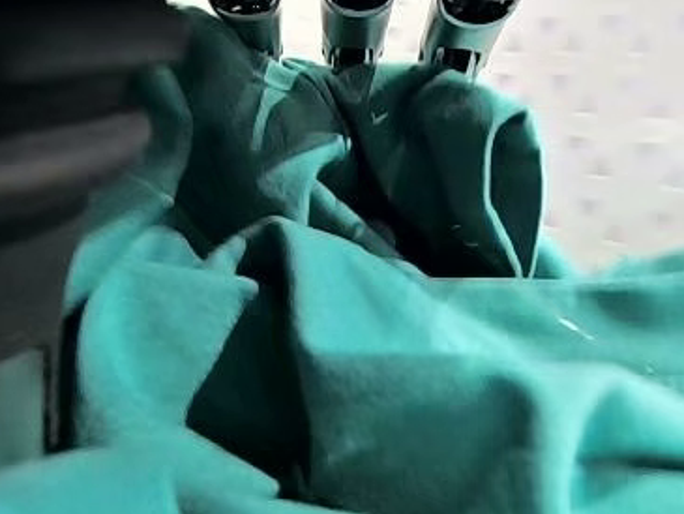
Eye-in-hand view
Question: What's the camera-distance offset of the spot at (287,75) beyond the spot at (518,428) (cm)?
Answer: 5.0 cm

Question: Could you check if the spot at (227,498) is closer to the camera than 16 cm? Answer yes or no.
Answer: yes

Question: What's the distance to the spot at (617,379) from the camera position (cm)?
Answer: 7.7 cm

Question: Is it more than 4 cm from the camera to the spot at (109,308)? Answer yes or no.
Answer: yes

Question: I'd like the distance from the camera to the spot at (330,372). (in cm)
Answer: 7.5 cm

Question: Guess how far the spot at (328,503) is from the lens. (in cm)
Answer: 7.2 cm

